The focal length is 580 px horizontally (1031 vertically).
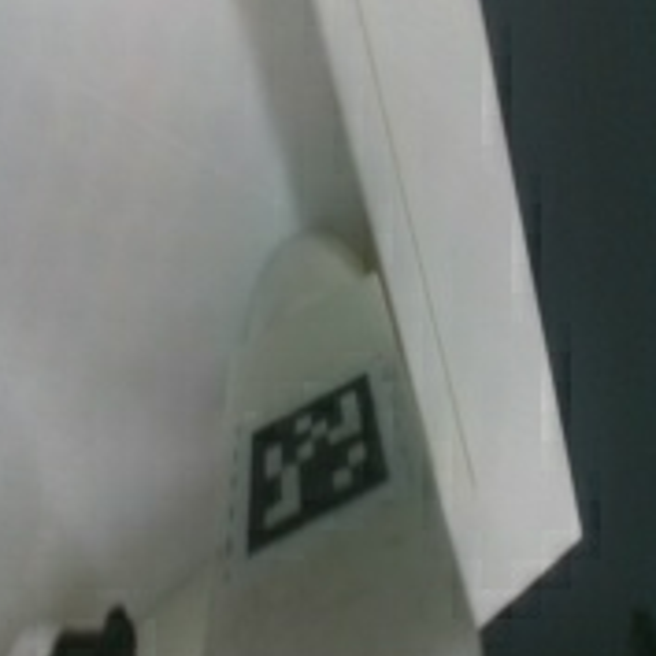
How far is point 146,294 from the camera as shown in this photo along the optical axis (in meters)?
0.141

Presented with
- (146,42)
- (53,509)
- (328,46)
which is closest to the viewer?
(328,46)

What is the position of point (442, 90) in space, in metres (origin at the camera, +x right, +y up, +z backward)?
(0.022, 0.025, -0.112)

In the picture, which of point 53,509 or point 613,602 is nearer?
point 53,509

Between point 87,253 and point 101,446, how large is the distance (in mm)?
28

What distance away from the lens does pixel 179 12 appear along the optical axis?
12.9cm

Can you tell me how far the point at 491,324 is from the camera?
0.123 metres

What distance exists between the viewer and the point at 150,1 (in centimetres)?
12.8

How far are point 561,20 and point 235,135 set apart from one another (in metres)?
0.079

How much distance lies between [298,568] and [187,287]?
0.252 feet

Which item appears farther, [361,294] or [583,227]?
[583,227]

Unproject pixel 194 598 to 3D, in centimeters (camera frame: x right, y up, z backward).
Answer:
(-3.4, -3.9, -15.1)

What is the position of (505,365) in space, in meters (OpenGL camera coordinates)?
(0.038, -0.004, -0.125)

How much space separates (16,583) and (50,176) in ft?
0.205

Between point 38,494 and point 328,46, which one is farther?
point 38,494

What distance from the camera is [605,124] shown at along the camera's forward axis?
14.6 centimetres

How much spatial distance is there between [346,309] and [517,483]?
1.92 inches

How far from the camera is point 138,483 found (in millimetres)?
151

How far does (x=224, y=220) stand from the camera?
0.139 meters

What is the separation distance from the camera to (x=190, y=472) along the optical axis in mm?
152

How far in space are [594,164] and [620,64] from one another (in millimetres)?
14

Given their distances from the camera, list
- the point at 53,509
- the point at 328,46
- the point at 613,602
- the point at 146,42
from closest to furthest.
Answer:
1. the point at 328,46
2. the point at 146,42
3. the point at 53,509
4. the point at 613,602

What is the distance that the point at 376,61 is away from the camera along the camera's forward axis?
10.9 centimetres
